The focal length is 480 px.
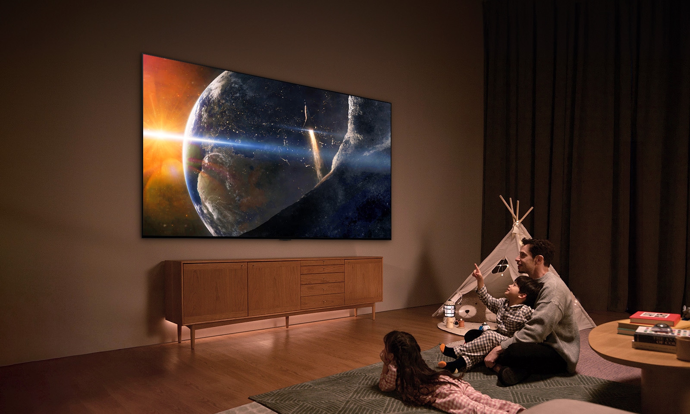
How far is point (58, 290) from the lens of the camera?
3.17m

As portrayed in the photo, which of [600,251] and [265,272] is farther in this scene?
[600,251]

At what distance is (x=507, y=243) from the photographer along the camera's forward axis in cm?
458

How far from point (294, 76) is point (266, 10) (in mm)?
600

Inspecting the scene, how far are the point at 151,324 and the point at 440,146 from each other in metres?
3.69

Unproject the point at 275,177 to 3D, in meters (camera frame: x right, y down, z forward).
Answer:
(-0.60, -0.26, 4.21)

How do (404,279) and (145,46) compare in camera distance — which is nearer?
(145,46)

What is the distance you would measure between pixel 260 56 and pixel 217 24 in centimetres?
44

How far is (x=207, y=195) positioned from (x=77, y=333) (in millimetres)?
1304

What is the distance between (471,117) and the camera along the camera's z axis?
6105 millimetres

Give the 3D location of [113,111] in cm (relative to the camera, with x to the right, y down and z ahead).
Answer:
(-164, -67, 342)

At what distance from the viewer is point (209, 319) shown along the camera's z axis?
344cm

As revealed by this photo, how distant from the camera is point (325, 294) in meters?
4.17

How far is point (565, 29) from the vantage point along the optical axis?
17.9 ft

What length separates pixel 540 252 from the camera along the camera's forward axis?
274 centimetres

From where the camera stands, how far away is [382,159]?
5.06 meters

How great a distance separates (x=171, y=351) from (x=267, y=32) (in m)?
2.72

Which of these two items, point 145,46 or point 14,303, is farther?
point 145,46

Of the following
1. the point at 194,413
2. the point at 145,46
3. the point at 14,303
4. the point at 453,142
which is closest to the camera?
the point at 194,413

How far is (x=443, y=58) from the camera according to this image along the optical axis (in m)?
5.79

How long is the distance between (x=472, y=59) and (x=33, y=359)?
548 cm

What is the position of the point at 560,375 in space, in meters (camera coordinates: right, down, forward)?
(1.21, 0.94, 2.71)

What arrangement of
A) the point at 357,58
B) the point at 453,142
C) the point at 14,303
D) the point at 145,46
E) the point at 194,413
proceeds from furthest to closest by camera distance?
the point at 453,142
the point at 357,58
the point at 145,46
the point at 14,303
the point at 194,413
